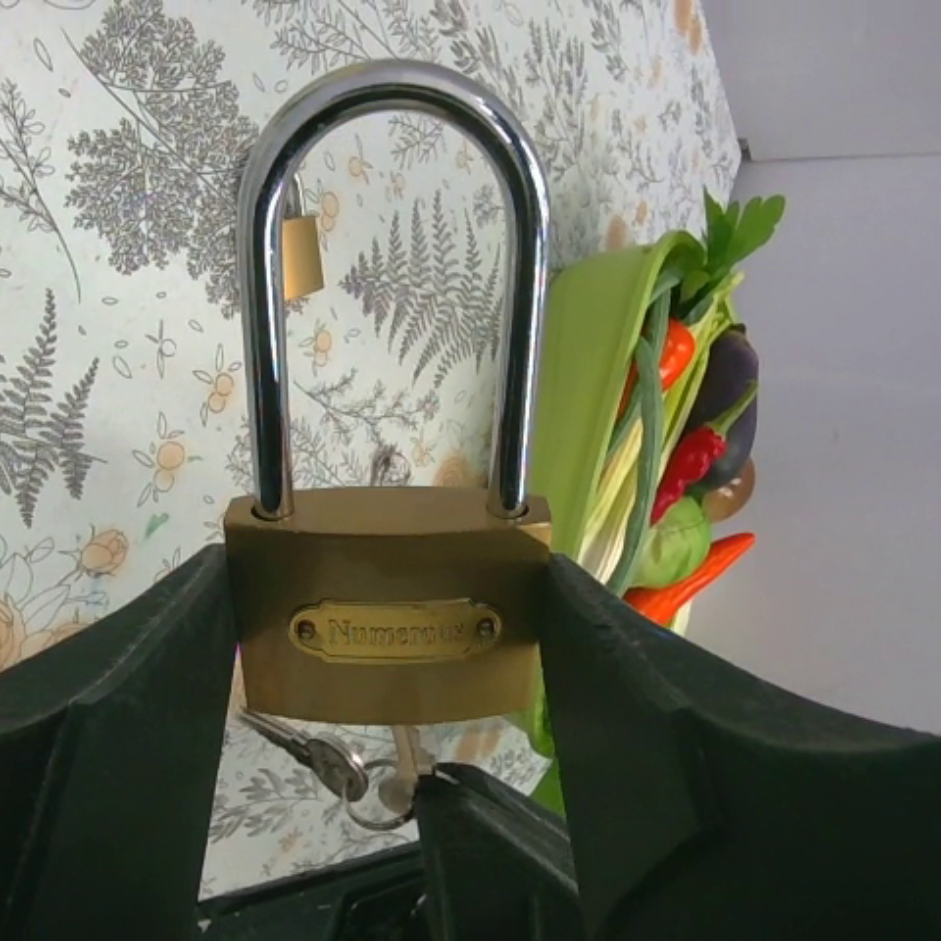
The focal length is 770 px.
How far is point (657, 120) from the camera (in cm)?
61.6
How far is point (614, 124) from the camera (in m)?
0.552
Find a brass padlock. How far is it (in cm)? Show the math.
Pixel: (387, 598)
Opposite edges: (387, 61), (387, 724)
Size in pixels = 724 - 61 = 663 px
Real size ≈ 11.2 cm
Distance from the camera = focal length * real size / size in pixels = 770 * 11.2 / 663 = 13.0 cm
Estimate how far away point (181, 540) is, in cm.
31.1
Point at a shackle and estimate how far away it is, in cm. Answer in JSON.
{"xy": [347, 93], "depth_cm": 10.2}
